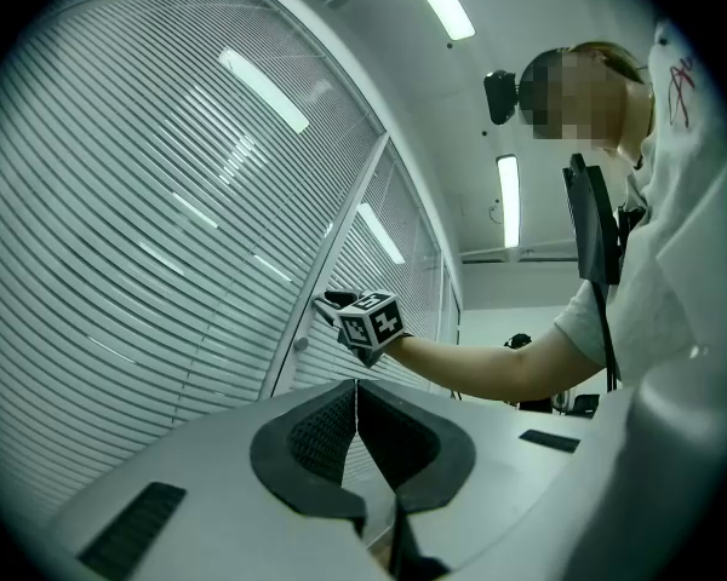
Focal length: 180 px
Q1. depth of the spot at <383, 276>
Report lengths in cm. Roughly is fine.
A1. 78

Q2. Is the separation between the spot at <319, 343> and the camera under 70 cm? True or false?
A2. True

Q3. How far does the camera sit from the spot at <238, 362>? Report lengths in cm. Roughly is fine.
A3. 30

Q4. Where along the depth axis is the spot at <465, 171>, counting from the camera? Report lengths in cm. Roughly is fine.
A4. 214

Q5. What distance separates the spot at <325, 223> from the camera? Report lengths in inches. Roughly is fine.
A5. 21

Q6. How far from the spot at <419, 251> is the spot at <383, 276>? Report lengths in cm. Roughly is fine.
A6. 59

